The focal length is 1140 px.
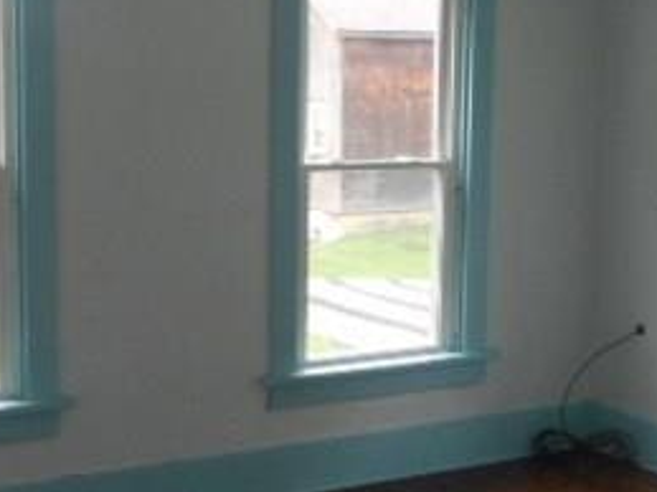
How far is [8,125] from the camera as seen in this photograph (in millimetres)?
3687

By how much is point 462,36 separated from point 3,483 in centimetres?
245

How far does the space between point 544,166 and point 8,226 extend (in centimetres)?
230

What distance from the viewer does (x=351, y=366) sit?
4.46 metres

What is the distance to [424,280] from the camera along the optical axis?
4.74 metres

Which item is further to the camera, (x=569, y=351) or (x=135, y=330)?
(x=569, y=351)

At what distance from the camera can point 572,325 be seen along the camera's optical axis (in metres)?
5.07

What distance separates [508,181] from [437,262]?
459 mm

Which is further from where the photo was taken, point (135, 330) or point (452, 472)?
point (452, 472)

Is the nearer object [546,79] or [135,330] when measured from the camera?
[135,330]

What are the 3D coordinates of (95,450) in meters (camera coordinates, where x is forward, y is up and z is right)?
(3.94, -0.71, -0.81)

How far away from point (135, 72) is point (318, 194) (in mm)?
893

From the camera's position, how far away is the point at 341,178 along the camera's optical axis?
4.41 m

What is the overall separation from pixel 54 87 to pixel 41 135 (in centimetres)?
16

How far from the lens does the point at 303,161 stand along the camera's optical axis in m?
4.26

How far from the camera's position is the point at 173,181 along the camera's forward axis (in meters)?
3.98

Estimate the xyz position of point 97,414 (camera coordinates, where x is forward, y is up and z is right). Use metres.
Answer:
(3.93, -0.58, -0.80)

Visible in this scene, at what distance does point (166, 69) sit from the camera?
392 centimetres

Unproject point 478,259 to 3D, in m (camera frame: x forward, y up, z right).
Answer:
(4.73, -0.06, 0.61)

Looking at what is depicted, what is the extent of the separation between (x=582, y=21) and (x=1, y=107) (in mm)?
2528

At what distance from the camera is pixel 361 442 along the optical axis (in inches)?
178
